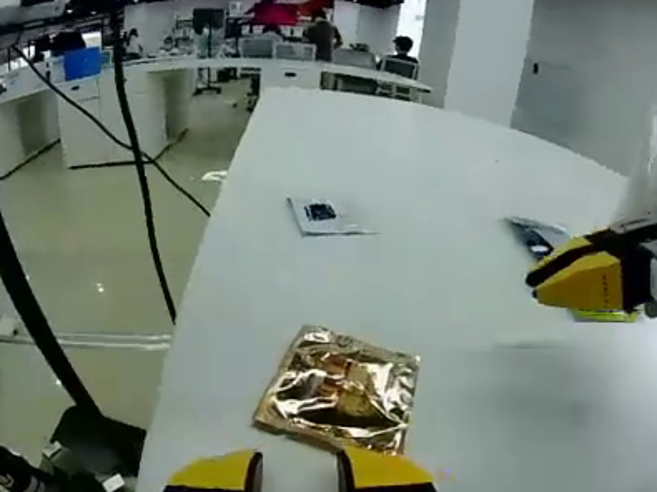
Relative to the camera, the surface at <424, 157> sits at a depth of 478 mm.
The surface at <326, 243> and the surface at <32, 90> differ in depth, and the closer of them is the surface at <326, 243>.
Of the two, the surface at <454, 432> and the surface at <132, 278>, the one nearest the camera is the surface at <454, 432>.
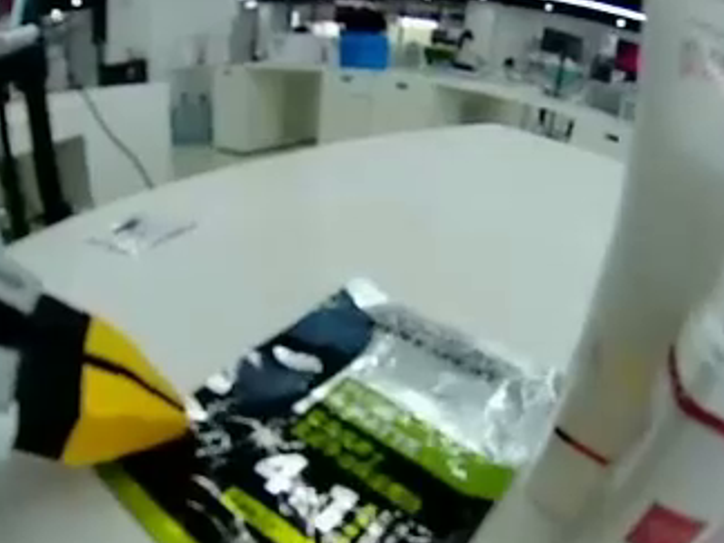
Relative to the camera, the surface at <664, 244> sits at a depth of 84 mm.
The surface at <21, 450> and the surface at <394, 108> differ in depth, and the closer of them is the surface at <21, 450>.
Of the two, the surface at <718, 237> and the surface at <86, 184>, the one nearest the camera is the surface at <718, 237>.
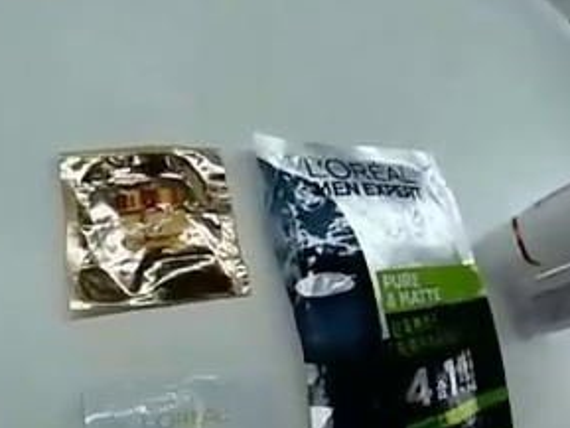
Relative to the camera, the surface at <172, 300> sits at a depth of 133 mm.
Of the two, the surface at <54, 154> and the surface at <64, 314>, the one nearest the camera is the surface at <64, 314>.
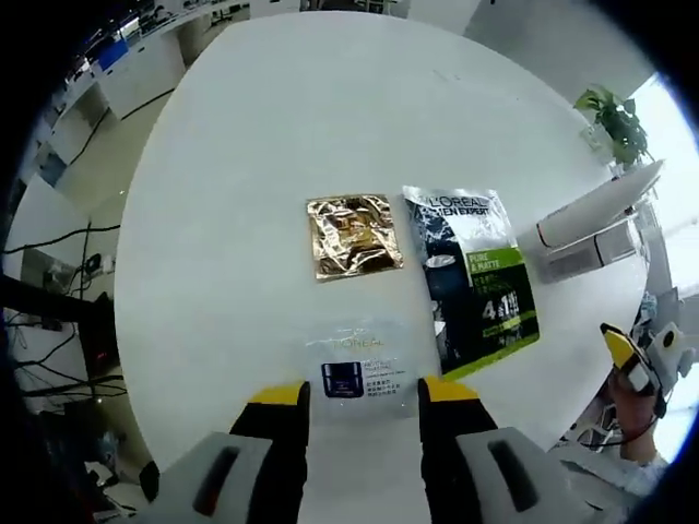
Relative to the camera, the surface at <474, 236> sits at a depth of 179 mm.
Of the two, the surface at <500, 165> and the surface at <360, 261>, the one nearest the camera is the surface at <360, 261>.
